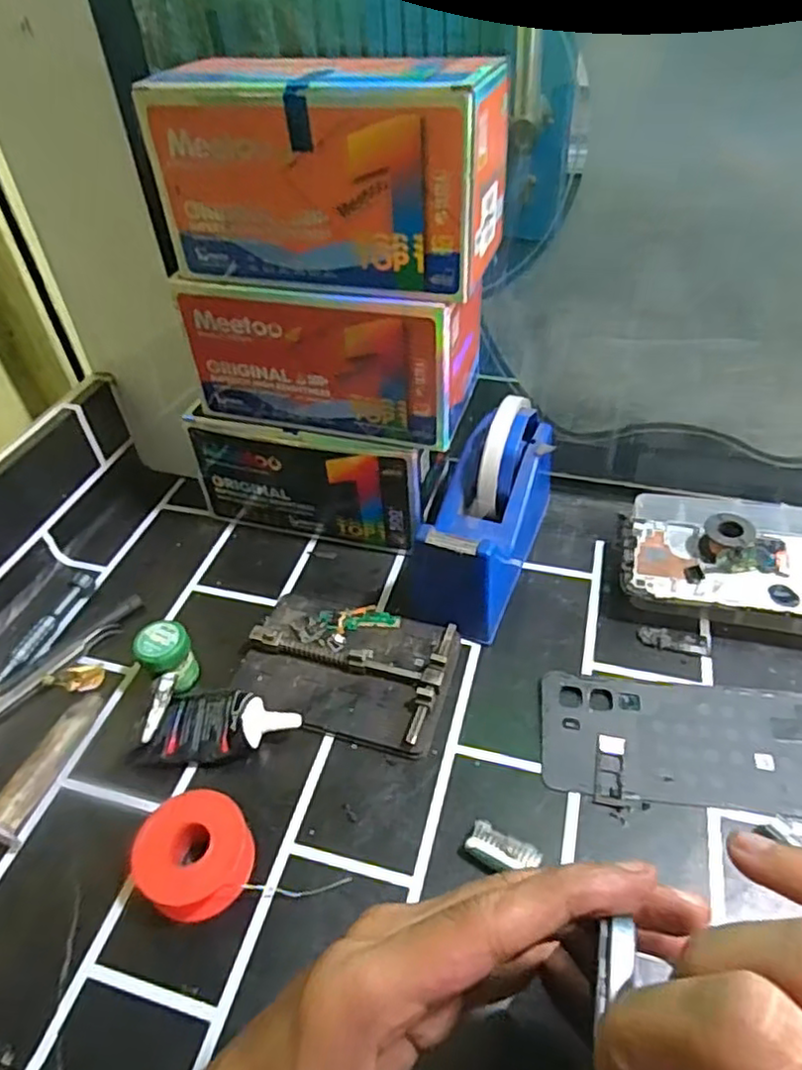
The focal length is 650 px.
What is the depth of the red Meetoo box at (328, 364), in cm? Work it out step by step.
Edge pixels: (190, 350), (477, 366)
Real size ≈ 19.0 cm
Apparent size = √((477 − 190)² + (366 − 350)²) = 287 px
Distance = focal length × real size ÷ apparent size = 650 × 19.0 ÷ 287 = 43.0 cm
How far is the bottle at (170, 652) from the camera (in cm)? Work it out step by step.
Edge pixels: (139, 631), (197, 681)
Real size ≈ 4.8 cm
Apparent size = √((197 − 139)² + (681 − 631)²) = 77 px
Distance = focal length × real size ÷ apparent size = 650 × 4.8 ÷ 77 = 40.5 cm
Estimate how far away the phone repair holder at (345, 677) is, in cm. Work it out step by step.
Edge pixels: (248, 641), (447, 695)
Real size ≈ 13.0 cm
Apparent size = √((447 − 248)² + (695 − 641)²) = 206 px
Distance = focal length × real size ÷ apparent size = 650 × 13.0 ÷ 206 = 41.0 cm
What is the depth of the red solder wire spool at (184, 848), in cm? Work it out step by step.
Edge pixels: (193, 789), (193, 923)
Real size ≈ 6.7 cm
Apparent size = 923 − 789 = 134 px
Distance = focal length × real size ÷ apparent size = 650 × 6.7 ÷ 134 = 32.5 cm
